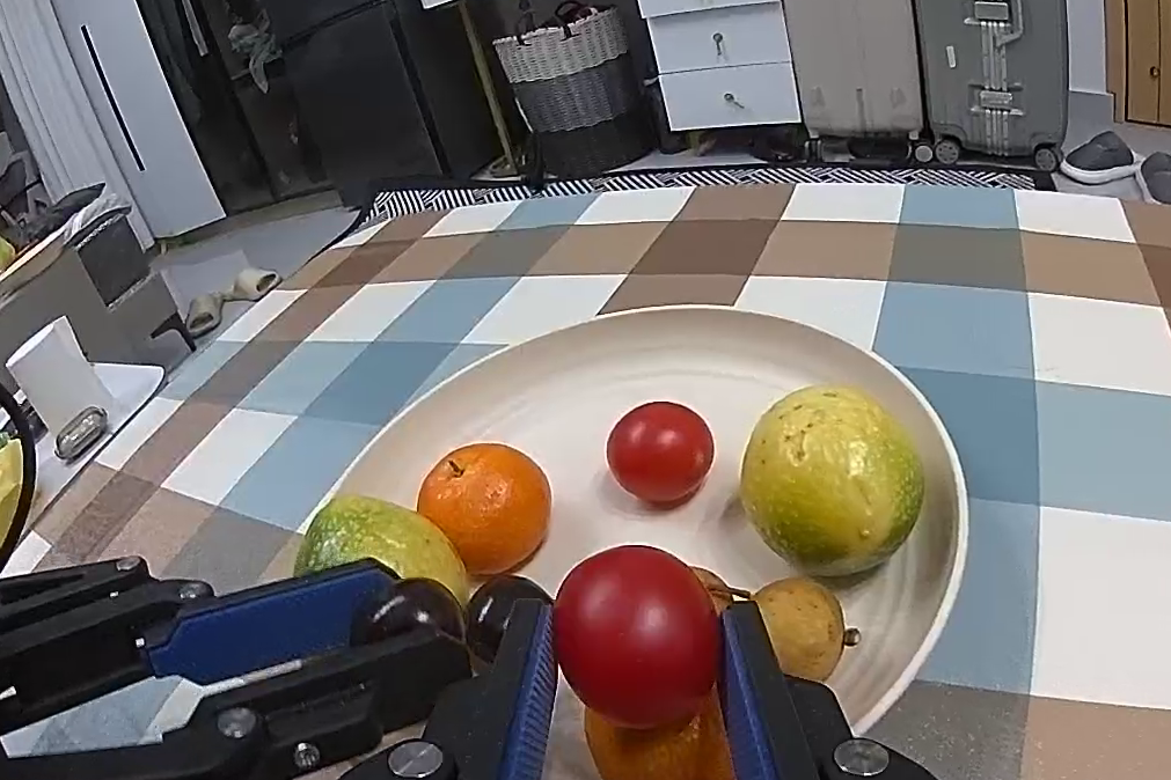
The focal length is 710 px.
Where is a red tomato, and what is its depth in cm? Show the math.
Position in the image: (635, 620)
Endpoints: (636, 546), (636, 727)
Span in pixels = 727 - 546 = 181 px
True span ≈ 3.0 cm
Depth = focal length · true span / span in pixels = 710 · 3.0 / 181 = 11.8 cm
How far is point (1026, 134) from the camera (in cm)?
141.2
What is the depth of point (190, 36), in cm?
218.4
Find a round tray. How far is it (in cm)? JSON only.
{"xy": [551, 396], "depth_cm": 27.0}
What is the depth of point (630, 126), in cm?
190.7
